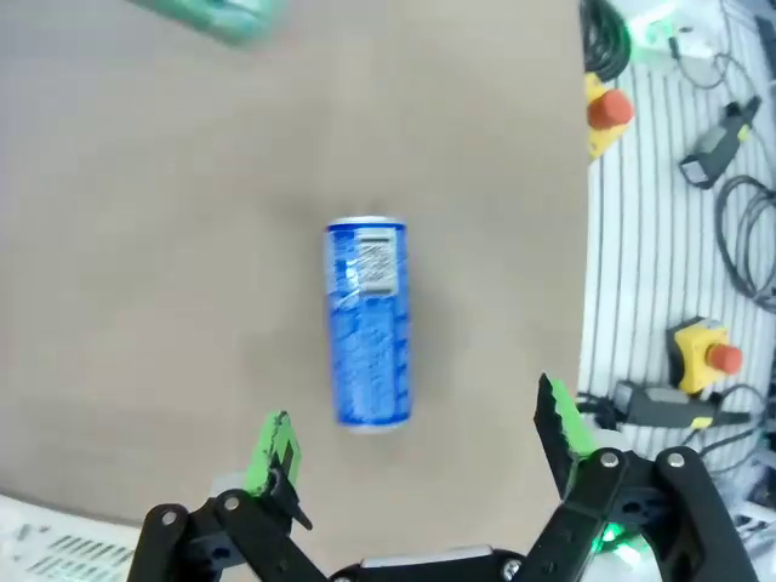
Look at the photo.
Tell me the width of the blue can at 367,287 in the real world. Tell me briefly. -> The blue can at 367,287: about 4.8 centimeters.
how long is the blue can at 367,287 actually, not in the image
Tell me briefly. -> Roughly 13.1 centimeters at its longest.
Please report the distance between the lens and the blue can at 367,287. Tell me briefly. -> I'd say 25.6 centimeters.
